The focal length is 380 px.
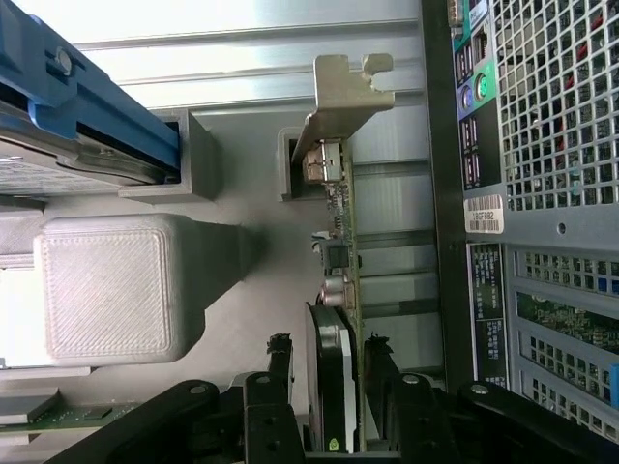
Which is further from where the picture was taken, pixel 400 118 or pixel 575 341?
pixel 400 118

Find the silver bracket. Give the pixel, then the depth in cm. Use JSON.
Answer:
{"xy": [341, 97], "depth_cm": 8.9}

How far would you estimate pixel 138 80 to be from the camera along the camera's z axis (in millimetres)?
212

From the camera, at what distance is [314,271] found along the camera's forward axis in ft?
0.692

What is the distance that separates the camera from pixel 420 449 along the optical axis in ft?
0.237

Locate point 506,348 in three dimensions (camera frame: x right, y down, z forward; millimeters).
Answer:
(105, 59, 201)

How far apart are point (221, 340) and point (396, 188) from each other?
129 millimetres

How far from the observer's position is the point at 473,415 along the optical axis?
94mm

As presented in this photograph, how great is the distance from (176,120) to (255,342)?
0.122 m

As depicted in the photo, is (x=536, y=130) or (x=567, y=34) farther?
(x=536, y=130)

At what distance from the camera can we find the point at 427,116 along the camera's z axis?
201mm

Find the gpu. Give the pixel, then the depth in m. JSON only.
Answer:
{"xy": [336, 280], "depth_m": 0.143}

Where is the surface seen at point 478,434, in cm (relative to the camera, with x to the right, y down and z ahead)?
(4.1, 4.8, 9.2)

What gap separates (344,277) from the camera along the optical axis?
5.54 inches

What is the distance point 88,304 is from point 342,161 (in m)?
0.089

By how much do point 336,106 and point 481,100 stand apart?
11.4cm

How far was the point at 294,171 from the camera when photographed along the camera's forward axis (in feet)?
0.605

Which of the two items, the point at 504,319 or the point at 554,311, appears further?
the point at 504,319

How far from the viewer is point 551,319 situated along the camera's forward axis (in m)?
0.164
